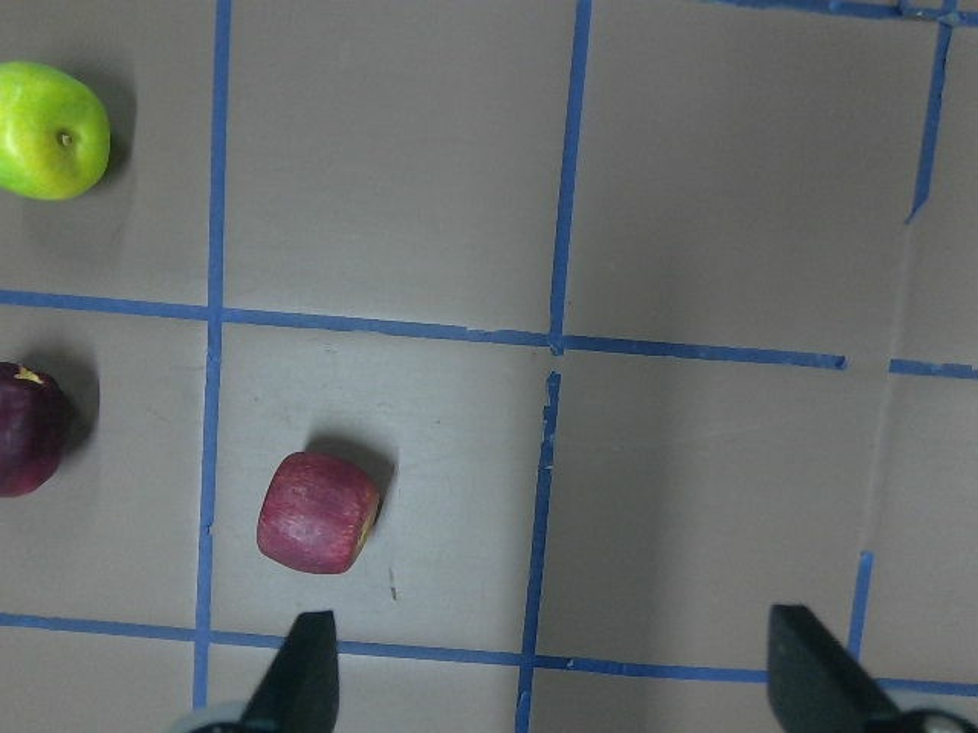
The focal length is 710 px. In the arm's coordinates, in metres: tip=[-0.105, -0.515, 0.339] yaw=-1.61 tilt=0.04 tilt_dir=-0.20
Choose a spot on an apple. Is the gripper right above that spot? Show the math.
Apple: pixel (52, 118)
Where the gripper would land: (511, 412)
Error right in the image ≈ -0.277 m
Error up in the image ≈ 0.194 m
Image right, in the arm's axes = (cos(yaw), sin(yaw)) = (cos(-1.61), sin(-1.61)) = (-0.039, -0.999)
Image up, in the arm's axes = (-sin(yaw), cos(yaw)) = (0.999, -0.039)
Move = error right * image right + error up * image up = -0.277 * (-0.039, -0.999) + 0.194 * (0.999, -0.039) = (0.205, 0.269) m
Target = tip + move = (-0.105, -0.515) + (0.205, 0.269) = (0.100, -0.246) m
Distance to move = sqrt(0.205^2 + 0.269^2) = 0.338 m
Lined up (within 0.02 m)? 0.338 >= 0.02, so no
